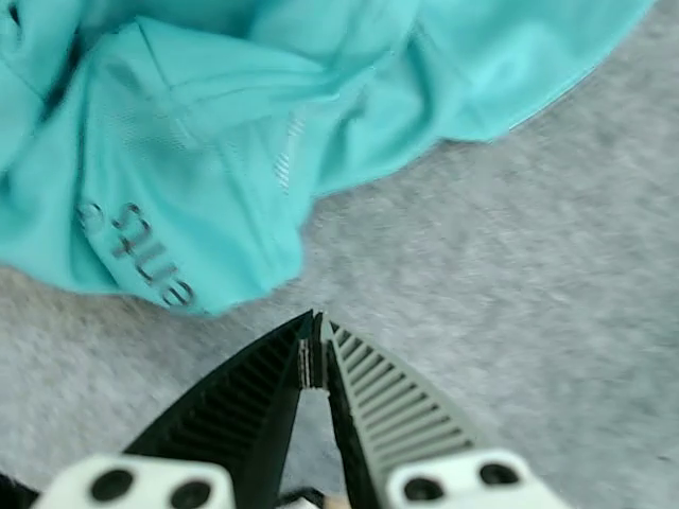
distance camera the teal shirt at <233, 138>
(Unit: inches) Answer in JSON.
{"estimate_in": 6.4}
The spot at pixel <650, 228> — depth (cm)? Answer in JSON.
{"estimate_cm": 21.3}
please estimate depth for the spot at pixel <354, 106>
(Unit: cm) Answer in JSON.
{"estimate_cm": 17.9}
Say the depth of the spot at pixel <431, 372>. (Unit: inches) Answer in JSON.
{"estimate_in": 9.2}
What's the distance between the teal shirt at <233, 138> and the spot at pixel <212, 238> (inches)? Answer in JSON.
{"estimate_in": 1.4}
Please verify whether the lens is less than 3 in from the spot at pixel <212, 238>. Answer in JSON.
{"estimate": false}
